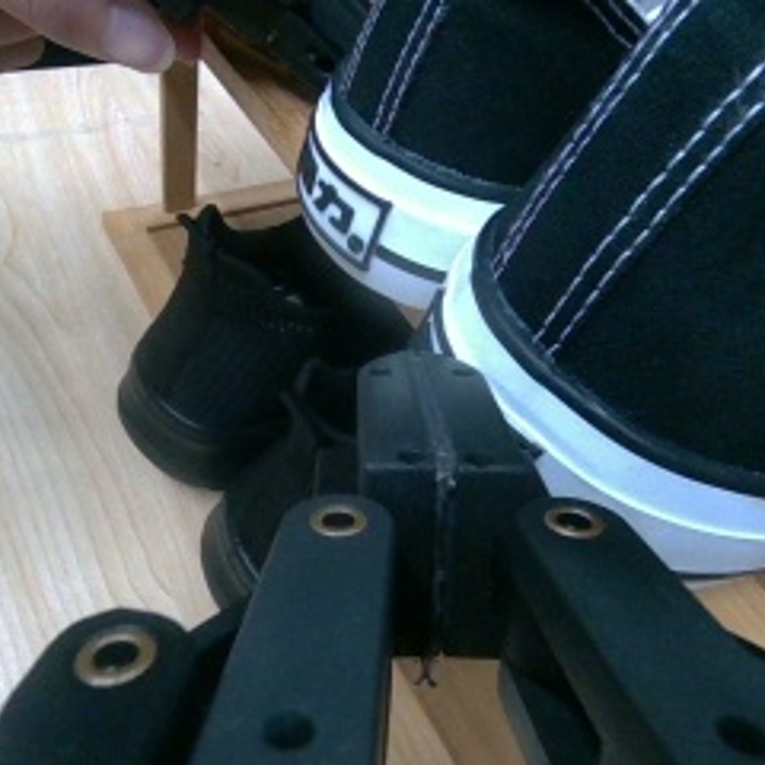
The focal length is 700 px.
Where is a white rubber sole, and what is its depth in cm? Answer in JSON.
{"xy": [390, 221], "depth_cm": 14.2}
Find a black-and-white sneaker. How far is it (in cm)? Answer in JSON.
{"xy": [728, 310], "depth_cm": 11.3}
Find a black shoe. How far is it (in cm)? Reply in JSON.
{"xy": [266, 310], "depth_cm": 25.7}
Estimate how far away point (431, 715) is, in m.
0.28
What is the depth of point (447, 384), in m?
0.11
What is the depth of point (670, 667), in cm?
5.4
